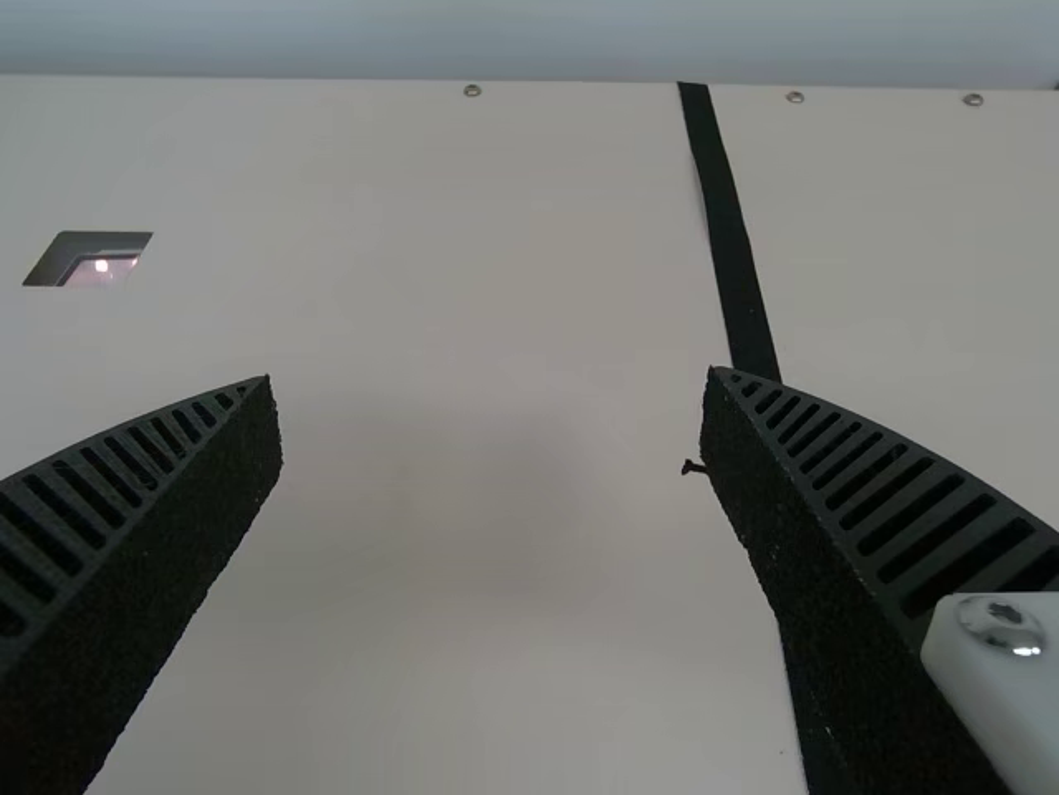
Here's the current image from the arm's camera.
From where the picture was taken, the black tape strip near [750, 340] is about 36 cm away.
